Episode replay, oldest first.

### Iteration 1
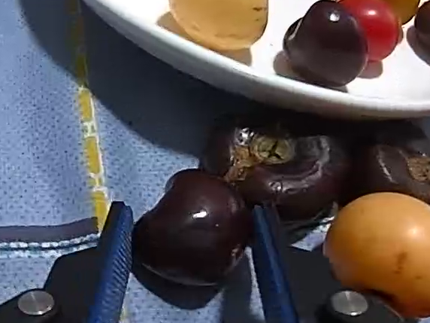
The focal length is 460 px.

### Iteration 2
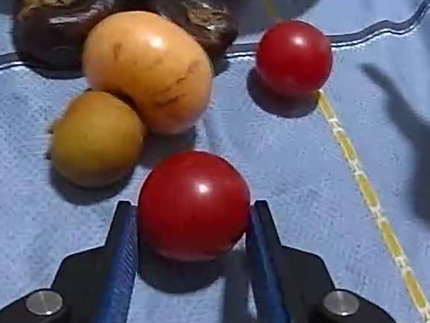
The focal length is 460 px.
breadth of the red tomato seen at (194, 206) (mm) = 30
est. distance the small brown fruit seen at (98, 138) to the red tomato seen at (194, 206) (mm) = 35
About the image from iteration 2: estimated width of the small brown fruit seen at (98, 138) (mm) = 27
